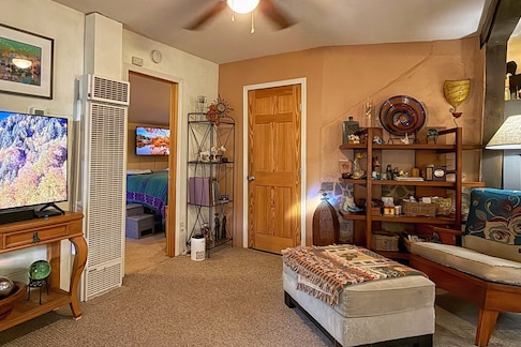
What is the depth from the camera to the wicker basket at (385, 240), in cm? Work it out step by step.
Edges: (371, 241), (399, 241)
Actual size across the view ≈ 27.7 cm
Apparent size = 399 - 371 = 28 px
Focal length ≈ 340 px
Depth = focal length · actual size / apparent size = 340 · 27.7 / 28 = 336.4 cm
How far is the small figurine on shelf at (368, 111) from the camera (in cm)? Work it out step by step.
Edges: (368, 99), (368, 127)
Actual size across the view ≈ 31.2 cm
Apparent size = 127 - 99 = 28 px
Depth = focal length · actual size / apparent size = 340 · 31.2 / 28 = 378.9 cm
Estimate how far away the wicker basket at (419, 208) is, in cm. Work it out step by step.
Edges: (401, 207), (436, 211)
Actual size across the view ≈ 34.7 cm
Apparent size = √((436 - 401)² + (211 - 207)²) = 35 px
Depth = focal length · actual size / apparent size = 340 · 34.7 / 35 = 337.1 cm
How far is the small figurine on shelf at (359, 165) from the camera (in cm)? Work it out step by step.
Edges: (358, 152), (358, 179)
Actual size across the view ≈ 29.9 cm
Apparent size = 179 - 152 = 27 px
Depth = focal length · actual size / apparent size = 340 · 29.9 / 27 = 376.5 cm
